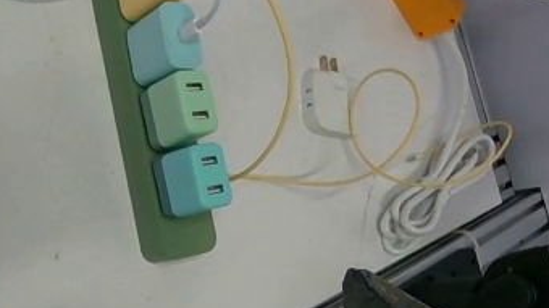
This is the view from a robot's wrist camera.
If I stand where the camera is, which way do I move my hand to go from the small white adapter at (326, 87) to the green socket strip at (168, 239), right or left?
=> left
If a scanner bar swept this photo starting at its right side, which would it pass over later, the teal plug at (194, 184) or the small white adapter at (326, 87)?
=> the teal plug
